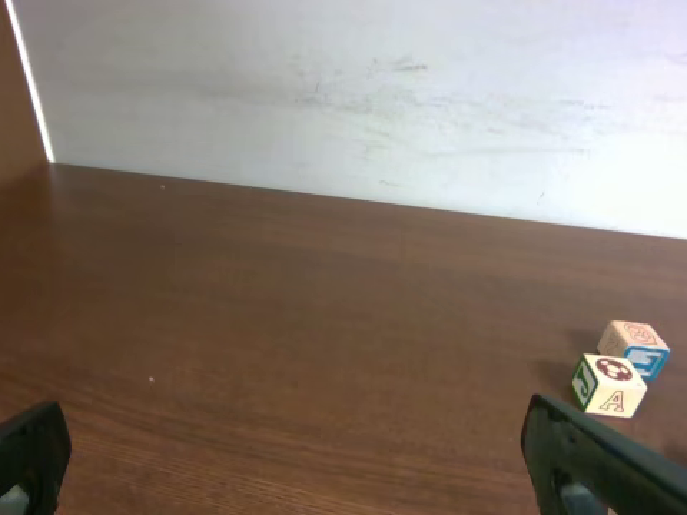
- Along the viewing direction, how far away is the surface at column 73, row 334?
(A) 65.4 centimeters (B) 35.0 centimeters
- (B)
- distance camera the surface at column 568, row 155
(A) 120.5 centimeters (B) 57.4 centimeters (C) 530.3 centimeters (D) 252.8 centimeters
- (B)
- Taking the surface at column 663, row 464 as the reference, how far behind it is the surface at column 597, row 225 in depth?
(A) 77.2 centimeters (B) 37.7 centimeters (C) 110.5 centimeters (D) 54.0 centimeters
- (D)
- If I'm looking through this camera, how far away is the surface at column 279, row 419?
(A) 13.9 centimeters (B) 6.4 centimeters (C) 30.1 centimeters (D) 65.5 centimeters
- (C)
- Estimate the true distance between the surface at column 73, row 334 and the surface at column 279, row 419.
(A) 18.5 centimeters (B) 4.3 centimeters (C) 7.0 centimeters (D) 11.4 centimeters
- (A)
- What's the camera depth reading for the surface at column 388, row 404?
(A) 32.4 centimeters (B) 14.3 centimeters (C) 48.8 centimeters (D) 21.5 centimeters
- (A)
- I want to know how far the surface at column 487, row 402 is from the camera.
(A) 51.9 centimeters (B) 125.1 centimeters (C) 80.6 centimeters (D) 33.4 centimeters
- (D)
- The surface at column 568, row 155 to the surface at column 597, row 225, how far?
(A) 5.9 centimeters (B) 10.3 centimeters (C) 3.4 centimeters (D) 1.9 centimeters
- (B)
